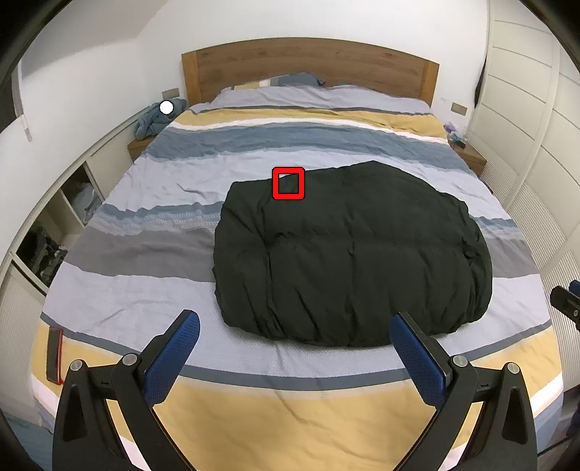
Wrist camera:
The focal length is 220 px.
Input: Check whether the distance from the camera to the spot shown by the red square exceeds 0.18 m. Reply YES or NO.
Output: YES
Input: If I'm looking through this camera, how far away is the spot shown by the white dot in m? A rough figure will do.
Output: 1.13 m
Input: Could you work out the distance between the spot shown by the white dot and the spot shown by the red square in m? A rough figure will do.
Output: 1.44 m
